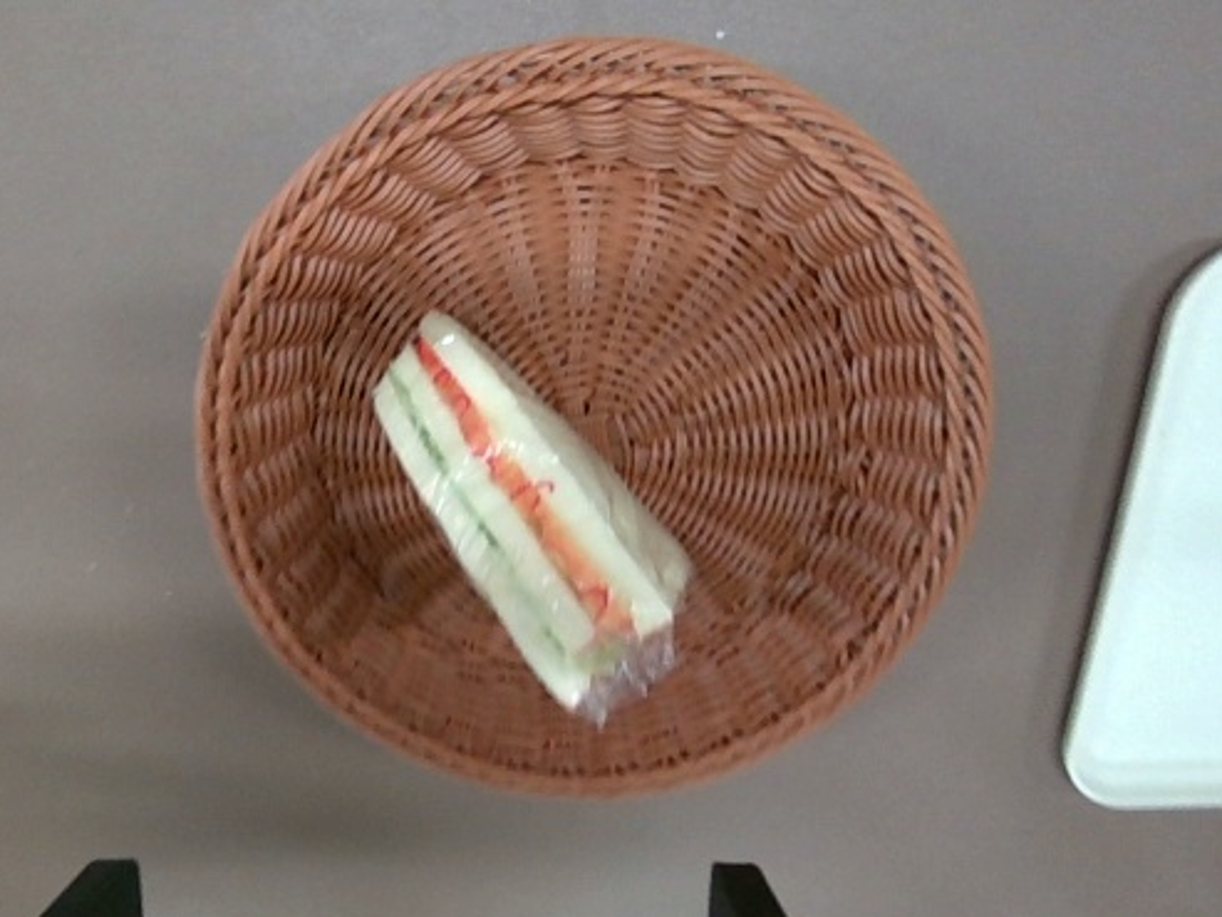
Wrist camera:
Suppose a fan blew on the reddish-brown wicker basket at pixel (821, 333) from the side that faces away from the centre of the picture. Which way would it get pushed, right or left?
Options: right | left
left
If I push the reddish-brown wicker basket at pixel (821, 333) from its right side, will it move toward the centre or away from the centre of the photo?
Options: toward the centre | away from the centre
toward the centre
